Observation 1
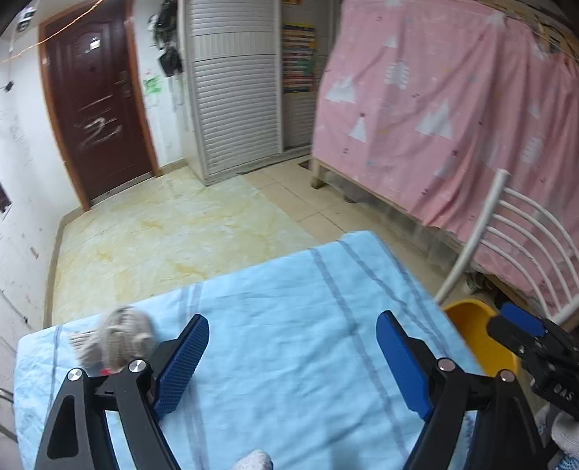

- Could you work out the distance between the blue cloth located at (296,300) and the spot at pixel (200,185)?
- ~191.2cm
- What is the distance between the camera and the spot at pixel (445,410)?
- It's 4.4cm away.
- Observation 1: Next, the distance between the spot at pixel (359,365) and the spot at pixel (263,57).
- Roughly 202.3cm.
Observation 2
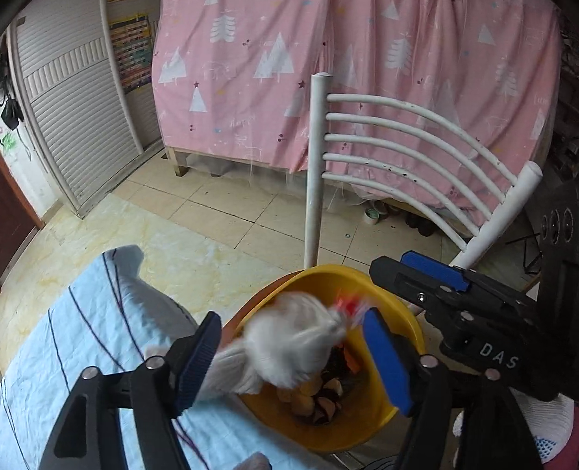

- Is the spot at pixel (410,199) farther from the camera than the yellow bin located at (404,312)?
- Yes.
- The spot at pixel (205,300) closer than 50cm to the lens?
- No.
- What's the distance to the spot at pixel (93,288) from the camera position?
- That's 17.8cm.
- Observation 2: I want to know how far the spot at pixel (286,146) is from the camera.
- That's 107.1cm.
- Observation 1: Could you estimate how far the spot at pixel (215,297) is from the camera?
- I'd estimate 24.8cm.
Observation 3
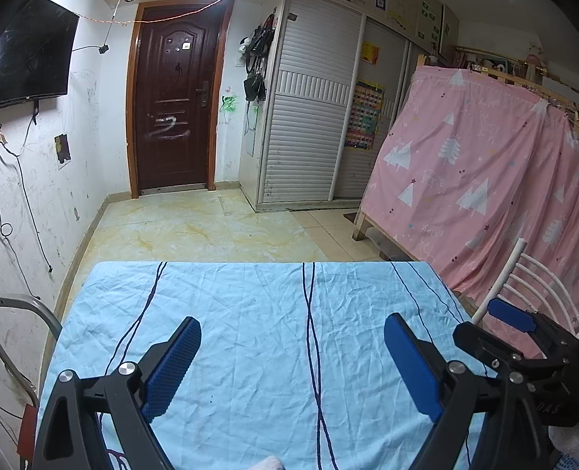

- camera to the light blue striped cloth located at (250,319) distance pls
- The light blue striped cloth located at (250,319) sits about 26.4cm away.
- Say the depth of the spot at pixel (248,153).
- 213.9cm.
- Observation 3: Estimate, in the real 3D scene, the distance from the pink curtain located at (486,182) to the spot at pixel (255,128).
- It comes to 173.2cm.
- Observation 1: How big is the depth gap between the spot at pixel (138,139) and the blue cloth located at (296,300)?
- It's 158.3cm farther away.
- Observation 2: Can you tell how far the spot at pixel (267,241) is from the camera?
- The depth is 119.2cm.
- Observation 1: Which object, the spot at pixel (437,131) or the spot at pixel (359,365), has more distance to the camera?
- The spot at pixel (437,131) is more distant.
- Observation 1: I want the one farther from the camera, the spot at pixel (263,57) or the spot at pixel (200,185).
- I think the spot at pixel (200,185).
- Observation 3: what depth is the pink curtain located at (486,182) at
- Around 100.4cm.
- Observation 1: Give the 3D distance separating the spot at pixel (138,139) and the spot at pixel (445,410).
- Somewhere around 249.9cm.
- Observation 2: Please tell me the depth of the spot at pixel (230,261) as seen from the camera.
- That's 111.7cm.
